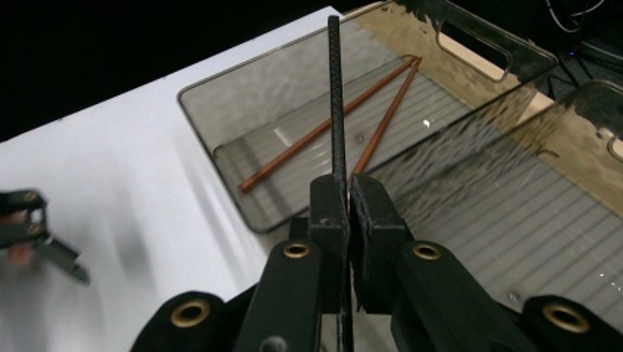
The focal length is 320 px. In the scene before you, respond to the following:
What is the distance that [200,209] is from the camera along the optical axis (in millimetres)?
285

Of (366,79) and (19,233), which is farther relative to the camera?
(366,79)

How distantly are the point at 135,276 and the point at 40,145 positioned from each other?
221 mm

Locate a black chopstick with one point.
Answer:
[335,103]

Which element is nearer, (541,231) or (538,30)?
(541,231)

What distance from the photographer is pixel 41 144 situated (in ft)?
1.163

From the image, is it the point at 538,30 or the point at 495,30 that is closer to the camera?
the point at 495,30

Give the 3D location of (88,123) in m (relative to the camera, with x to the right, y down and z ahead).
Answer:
(-0.257, -0.061, 0.366)

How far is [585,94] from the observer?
0.228 meters

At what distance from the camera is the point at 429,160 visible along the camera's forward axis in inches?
9.20

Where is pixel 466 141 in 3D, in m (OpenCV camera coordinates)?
(0.121, -0.027, 0.247)

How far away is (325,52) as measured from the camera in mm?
312

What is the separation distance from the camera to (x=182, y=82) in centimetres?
39.0

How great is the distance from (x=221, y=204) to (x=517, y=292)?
0.780 feet

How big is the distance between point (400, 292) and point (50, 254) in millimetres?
229

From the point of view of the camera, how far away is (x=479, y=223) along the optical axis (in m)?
0.247

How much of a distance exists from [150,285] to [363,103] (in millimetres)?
257

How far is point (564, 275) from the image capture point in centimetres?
22.0
